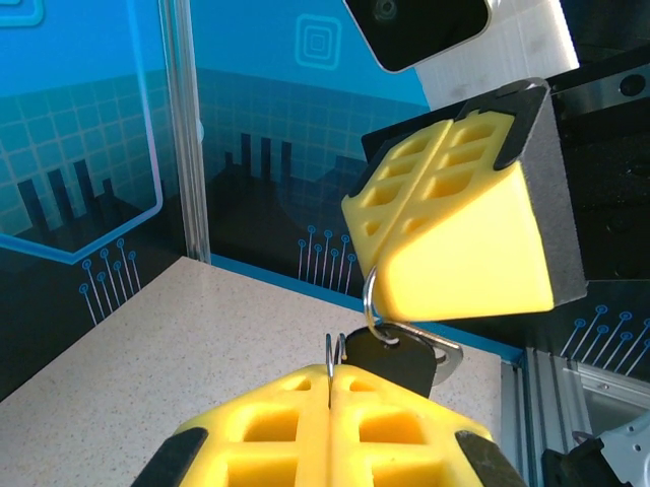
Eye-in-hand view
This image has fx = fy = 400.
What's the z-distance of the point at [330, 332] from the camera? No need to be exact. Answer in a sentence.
It's 74 centimetres away.
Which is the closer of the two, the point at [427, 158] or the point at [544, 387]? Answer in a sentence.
Pretty sure it's the point at [427, 158].
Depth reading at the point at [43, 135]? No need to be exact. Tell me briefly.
53 centimetres.
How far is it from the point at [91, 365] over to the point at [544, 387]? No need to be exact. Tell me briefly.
About 76 centimetres apart.
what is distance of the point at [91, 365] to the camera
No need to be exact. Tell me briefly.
64 centimetres from the camera.
